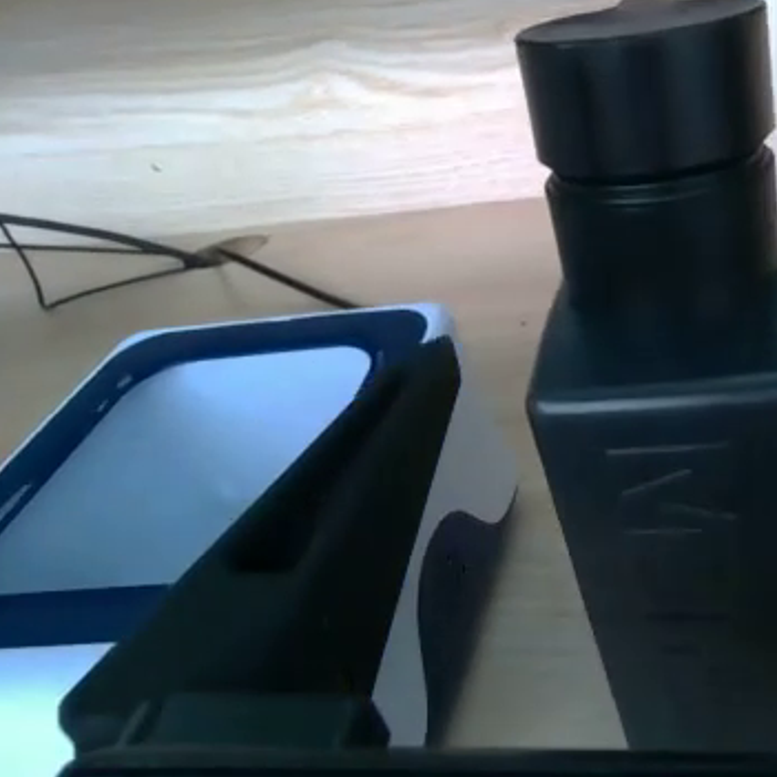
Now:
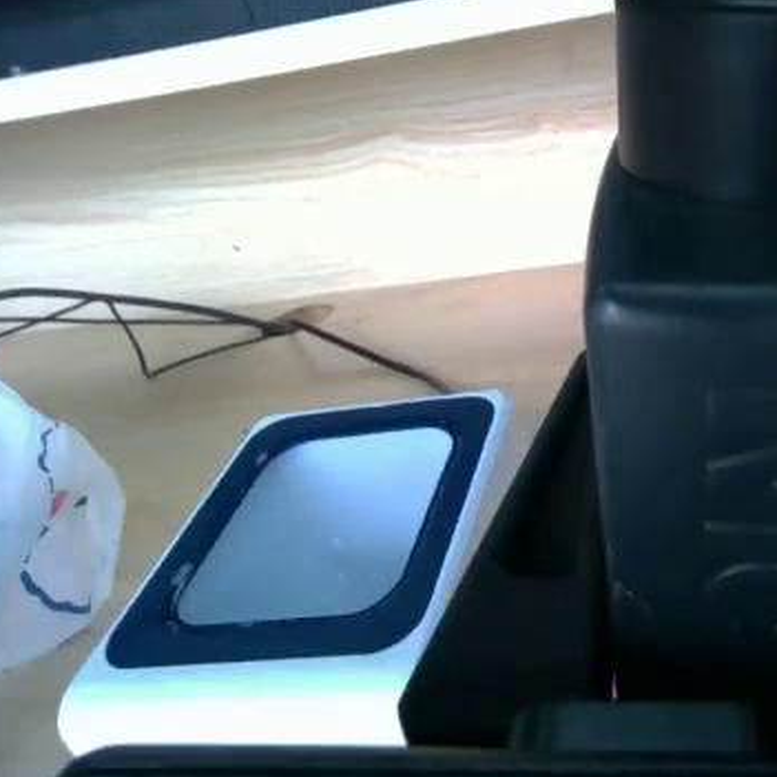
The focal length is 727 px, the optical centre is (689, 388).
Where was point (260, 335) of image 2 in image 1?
[181, 266]
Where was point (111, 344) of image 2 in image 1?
[4, 273]
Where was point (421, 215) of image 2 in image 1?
[370, 137]
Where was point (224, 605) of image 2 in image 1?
[43, 566]
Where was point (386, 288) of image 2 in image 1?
[330, 221]
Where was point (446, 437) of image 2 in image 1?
[362, 354]
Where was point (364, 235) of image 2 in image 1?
[304, 158]
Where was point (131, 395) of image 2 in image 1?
[23, 328]
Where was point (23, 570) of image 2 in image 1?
out of view
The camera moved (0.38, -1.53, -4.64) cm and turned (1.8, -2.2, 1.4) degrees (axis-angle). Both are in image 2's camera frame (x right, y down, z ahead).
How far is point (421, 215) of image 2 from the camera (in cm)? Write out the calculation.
Same point in image 1: (370, 137)
Lens distortion: small
Corrected for the turn = (370, 137) rotated by (-1.8, 2.2, -1.4) degrees = (400, 173)
Parallax in y = 173 - 215 = -42 px
Pixels from centre = 173 - 388 = -215 px
Depth = (focal length × move down - pixels from centre × move ahead) / parallax = (727 × (-1.53) - (-215) × (-4.64)) / (-42) = (-1112.31 - 997.6) / (-42) = -2109.91 / (-42) = 50.2 cm
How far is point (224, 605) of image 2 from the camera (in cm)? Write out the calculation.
Same point in image 1: (43, 566)
Lens distortion: small
Corrected for the turn = (43, 566) rotated by (-1.8, 2.2, -1.4) degrees = (91, 599)
Parallax in x = 91 - 224 = -133 px
Pixels from centre = 91 - 689 = -598 px
Depth = (focal length × move right - pixels from centre × move ahead) / parallax = (727 × 0.38 - (-598) × (-4.64)) / (-133) = (276.26 - 2774.72) / (-133) = -2498.46 / (-133) = 18.8 cm
